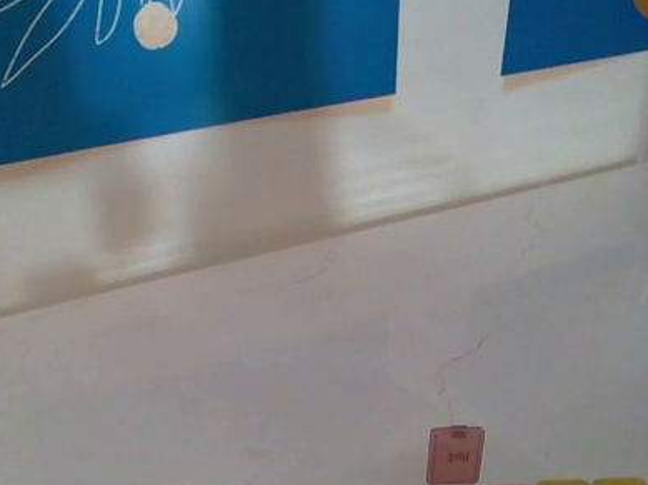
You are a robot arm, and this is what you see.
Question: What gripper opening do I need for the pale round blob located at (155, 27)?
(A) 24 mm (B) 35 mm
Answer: (B)

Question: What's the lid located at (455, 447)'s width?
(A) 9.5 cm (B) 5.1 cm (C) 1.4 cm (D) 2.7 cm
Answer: (D)

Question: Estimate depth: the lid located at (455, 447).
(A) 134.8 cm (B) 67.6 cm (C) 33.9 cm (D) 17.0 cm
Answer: (C)

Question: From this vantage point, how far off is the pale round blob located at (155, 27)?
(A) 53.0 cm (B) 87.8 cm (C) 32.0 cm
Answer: (A)

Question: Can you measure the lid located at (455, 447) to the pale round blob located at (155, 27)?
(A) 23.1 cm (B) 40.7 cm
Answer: (B)

